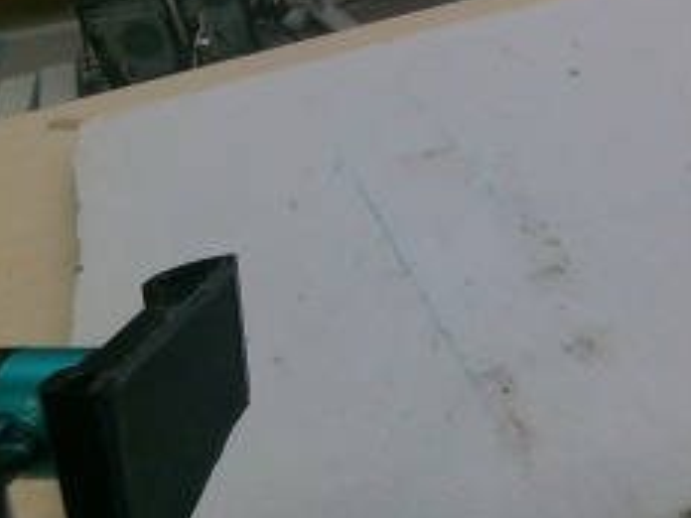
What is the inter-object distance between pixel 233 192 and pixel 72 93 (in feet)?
4.67

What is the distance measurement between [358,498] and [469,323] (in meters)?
0.08

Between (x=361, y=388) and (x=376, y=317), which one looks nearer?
(x=361, y=388)

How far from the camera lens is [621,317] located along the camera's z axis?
235mm

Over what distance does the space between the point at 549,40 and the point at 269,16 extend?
1.71 metres

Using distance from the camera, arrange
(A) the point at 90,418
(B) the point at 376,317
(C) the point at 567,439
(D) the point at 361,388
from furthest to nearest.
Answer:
1. (B) the point at 376,317
2. (D) the point at 361,388
3. (C) the point at 567,439
4. (A) the point at 90,418

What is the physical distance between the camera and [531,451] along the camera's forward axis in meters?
0.20

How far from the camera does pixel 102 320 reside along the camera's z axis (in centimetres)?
28.2

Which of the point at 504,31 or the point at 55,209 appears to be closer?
the point at 55,209

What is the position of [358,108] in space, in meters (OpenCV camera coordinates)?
(0.009, -0.085, 0.370)

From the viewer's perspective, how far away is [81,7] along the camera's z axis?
1.39 m

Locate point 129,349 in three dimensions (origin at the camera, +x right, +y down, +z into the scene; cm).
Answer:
(-2.4, 1.0, 7.6)

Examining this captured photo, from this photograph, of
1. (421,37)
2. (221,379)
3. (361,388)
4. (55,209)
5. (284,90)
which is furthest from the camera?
(421,37)

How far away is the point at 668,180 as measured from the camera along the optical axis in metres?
0.29

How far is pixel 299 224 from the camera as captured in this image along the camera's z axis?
0.30m

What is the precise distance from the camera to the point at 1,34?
7.404ft

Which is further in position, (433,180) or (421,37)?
(421,37)

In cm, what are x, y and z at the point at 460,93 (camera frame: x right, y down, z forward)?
(6.6, -9.5, 36.6)

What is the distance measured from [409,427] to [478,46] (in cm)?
27.5

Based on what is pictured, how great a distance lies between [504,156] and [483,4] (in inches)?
7.98

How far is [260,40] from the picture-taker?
187.6 centimetres

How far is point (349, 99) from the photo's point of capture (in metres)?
0.38

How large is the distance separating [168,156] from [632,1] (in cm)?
31.9
